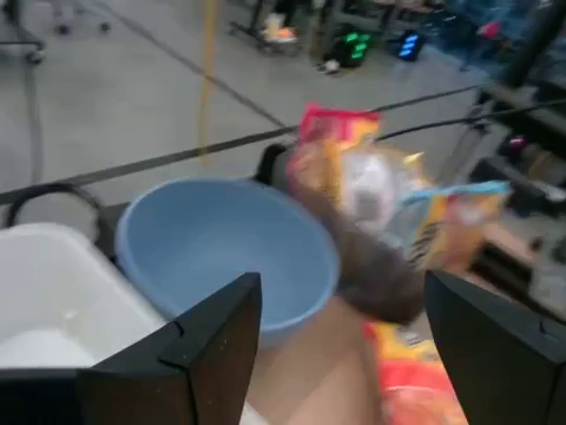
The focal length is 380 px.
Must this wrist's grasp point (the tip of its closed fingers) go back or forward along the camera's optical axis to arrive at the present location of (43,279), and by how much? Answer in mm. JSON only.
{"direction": "forward", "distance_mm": 114}

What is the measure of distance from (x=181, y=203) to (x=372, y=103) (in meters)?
3.78

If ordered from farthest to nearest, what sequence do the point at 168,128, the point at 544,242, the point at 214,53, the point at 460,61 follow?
the point at 460,61 → the point at 214,53 → the point at 168,128 → the point at 544,242

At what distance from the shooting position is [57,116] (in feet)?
6.63

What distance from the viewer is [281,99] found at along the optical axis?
3132 millimetres

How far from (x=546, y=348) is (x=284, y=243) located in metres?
0.26

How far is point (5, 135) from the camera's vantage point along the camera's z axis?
1780 millimetres

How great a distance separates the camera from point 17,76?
2.21 meters

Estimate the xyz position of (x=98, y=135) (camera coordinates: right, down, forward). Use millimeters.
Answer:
(-938, -393, 2000)

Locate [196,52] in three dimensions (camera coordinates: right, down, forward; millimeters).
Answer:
(-761, -1412, 3431)

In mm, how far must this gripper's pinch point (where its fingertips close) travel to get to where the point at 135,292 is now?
146

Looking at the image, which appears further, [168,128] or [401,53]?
[401,53]

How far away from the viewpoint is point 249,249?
325 mm

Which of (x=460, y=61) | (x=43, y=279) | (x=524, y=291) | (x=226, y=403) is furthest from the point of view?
(x=460, y=61)

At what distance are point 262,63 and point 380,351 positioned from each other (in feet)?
12.54

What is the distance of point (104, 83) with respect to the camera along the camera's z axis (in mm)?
2465

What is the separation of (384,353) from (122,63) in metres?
3.03

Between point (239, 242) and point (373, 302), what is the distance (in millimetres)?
129

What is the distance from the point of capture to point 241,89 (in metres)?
3.04

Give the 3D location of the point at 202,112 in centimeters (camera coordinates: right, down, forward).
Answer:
(-52.4, -65.1, 254.0)

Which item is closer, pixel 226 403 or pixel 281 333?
pixel 226 403

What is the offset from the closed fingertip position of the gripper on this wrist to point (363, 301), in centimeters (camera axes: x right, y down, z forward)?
(5.7, 6.0, 23.2)

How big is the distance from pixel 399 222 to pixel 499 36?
5569 millimetres

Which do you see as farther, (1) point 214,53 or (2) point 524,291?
(1) point 214,53

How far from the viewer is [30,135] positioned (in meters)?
1.83

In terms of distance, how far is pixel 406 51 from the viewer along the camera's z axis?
533.6 centimetres

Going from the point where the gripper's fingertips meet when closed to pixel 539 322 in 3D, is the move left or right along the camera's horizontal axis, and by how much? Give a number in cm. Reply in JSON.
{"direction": "right", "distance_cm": 3.1}
